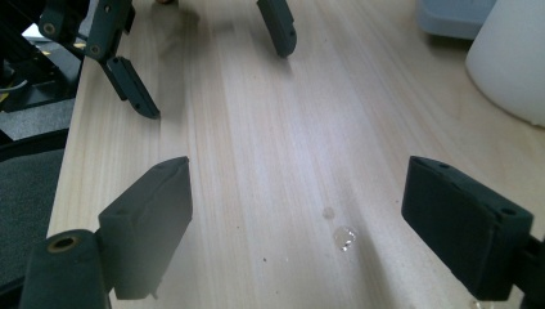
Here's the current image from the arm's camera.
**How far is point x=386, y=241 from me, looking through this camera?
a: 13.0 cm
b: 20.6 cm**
a

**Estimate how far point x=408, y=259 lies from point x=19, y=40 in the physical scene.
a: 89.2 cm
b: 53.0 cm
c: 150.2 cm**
c

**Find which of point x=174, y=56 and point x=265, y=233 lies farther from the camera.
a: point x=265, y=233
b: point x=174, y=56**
b

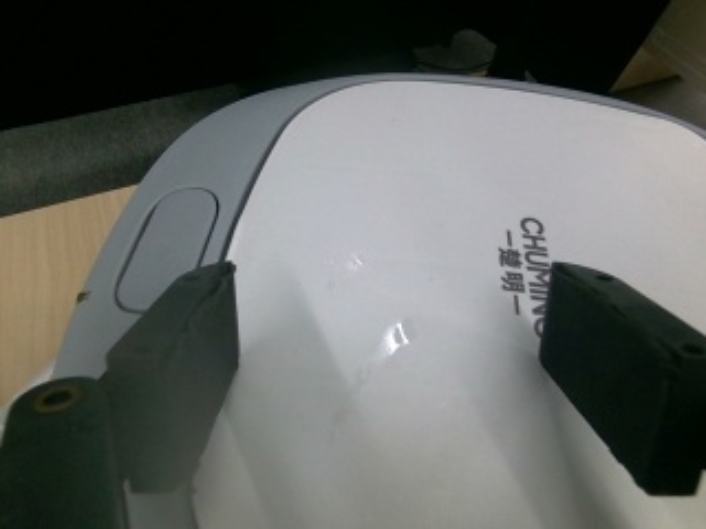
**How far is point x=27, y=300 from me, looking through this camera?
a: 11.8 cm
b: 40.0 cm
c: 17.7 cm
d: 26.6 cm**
b

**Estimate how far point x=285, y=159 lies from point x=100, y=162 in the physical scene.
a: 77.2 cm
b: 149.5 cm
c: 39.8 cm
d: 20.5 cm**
b

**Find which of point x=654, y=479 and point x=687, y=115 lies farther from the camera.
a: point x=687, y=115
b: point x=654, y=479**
a

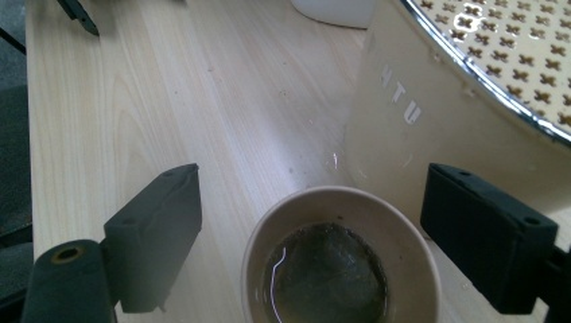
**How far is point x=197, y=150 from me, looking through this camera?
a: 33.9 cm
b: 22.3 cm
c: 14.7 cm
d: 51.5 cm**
b

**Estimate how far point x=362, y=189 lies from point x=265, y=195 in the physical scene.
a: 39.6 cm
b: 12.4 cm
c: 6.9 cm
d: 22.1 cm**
c

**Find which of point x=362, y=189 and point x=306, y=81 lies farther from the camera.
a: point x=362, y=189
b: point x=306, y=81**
b

